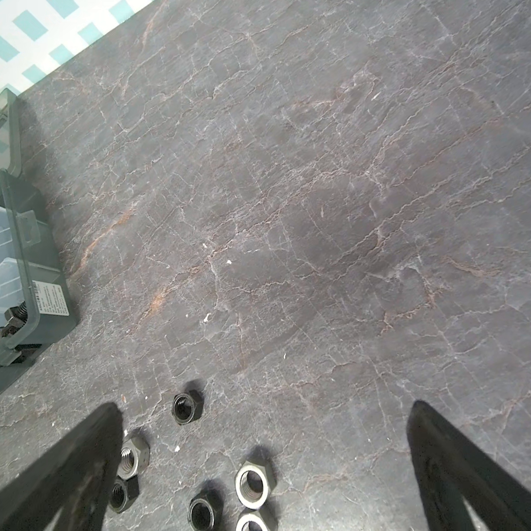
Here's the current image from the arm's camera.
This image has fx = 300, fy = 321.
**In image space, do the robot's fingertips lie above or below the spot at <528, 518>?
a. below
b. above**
b.

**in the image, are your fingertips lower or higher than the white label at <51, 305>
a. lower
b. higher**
a.

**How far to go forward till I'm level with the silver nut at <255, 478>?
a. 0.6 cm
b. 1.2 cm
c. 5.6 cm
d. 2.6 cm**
c.

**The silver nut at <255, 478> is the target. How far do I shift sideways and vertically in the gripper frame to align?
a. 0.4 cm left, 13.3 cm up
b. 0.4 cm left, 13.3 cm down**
b.

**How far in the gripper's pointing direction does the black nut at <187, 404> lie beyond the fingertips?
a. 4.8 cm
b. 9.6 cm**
b.

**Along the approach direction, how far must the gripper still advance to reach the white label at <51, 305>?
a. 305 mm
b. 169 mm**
b.

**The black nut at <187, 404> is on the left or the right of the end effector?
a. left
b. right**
a.

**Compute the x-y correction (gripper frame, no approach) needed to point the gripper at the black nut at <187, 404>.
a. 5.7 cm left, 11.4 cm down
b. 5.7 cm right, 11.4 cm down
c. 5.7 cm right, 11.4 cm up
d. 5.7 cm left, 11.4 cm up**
a.

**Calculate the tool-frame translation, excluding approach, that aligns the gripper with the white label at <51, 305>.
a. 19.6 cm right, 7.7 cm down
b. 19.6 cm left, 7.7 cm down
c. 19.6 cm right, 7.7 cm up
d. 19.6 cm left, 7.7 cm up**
b.

